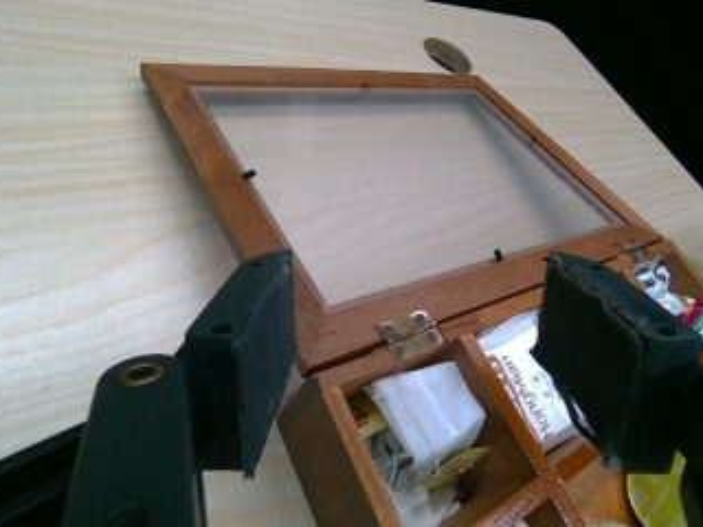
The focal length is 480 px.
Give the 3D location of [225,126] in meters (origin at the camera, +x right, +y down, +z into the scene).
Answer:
(-0.070, -0.077, 0.270)

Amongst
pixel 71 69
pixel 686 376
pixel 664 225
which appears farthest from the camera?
pixel 664 225

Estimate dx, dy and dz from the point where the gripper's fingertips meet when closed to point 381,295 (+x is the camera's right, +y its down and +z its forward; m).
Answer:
(-0.004, 0.005, 0.078)

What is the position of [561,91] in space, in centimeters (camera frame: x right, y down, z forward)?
(21.5, -17.7, 47.4)

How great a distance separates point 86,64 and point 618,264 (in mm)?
303

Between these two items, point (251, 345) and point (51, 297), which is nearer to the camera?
point (251, 345)

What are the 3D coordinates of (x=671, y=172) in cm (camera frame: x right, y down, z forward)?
(33.3, -9.5, 47.4)

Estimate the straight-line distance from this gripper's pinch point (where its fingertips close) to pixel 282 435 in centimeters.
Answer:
10.5

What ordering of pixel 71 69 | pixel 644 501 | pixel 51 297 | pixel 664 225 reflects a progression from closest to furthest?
1. pixel 51 297
2. pixel 644 501
3. pixel 71 69
4. pixel 664 225

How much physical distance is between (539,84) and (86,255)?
0.432 meters

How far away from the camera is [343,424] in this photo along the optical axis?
0.147 meters

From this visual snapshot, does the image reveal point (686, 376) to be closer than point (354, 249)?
Yes

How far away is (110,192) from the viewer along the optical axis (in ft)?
0.724

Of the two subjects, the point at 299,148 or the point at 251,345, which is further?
the point at 299,148

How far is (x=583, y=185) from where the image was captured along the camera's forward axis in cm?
31.3

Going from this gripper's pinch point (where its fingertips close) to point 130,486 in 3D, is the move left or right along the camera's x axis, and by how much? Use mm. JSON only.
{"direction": "left", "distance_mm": 39}

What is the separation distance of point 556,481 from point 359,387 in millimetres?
78

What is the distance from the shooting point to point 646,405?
68mm

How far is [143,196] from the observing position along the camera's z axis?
0.741 ft

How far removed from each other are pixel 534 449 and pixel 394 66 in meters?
0.306

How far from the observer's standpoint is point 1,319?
6.94 inches

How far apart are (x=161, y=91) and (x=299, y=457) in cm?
18.5

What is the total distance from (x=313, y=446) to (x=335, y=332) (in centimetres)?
4.0

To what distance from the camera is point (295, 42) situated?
1.117 ft

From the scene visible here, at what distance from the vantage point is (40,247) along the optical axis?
196mm

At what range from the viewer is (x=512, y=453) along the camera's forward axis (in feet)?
0.556

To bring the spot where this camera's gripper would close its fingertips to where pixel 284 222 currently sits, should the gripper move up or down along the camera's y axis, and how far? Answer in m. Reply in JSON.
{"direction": "up", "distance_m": 0.028}
